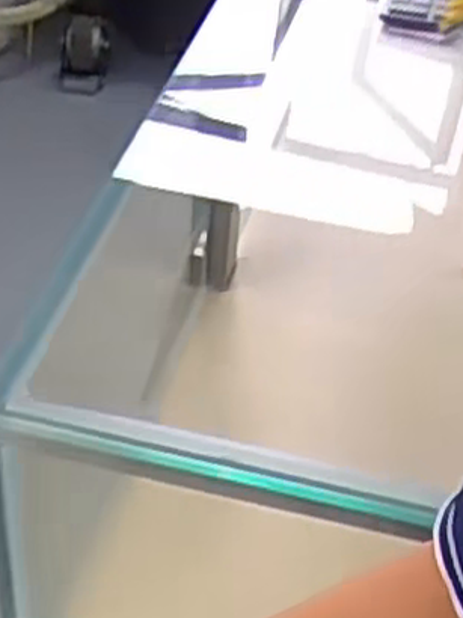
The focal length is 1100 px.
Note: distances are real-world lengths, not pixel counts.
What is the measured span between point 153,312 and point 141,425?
124.7 centimetres

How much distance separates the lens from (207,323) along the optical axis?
1160 mm

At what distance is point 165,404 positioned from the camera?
3.844 ft

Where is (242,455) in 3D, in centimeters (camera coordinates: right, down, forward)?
(0.6, 7.7, 57.2)

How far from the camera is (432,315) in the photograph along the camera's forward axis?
1.281 meters

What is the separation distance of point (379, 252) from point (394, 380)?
152 millimetres

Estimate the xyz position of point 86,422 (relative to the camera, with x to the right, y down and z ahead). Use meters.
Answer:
(-0.075, 0.060, 0.572)

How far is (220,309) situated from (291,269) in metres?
0.112

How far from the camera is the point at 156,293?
180.0cm

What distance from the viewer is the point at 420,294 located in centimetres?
126.7

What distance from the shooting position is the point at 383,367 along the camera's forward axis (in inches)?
50.95

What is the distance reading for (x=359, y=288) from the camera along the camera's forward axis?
125.0 centimetres

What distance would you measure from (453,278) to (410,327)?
0.246ft

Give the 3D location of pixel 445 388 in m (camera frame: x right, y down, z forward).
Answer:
(0.260, 0.096, 1.318)

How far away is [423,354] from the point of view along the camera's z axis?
130.1cm

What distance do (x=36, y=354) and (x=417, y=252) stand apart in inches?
28.59

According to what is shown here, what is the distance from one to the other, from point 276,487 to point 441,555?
148mm

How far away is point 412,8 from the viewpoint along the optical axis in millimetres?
1007
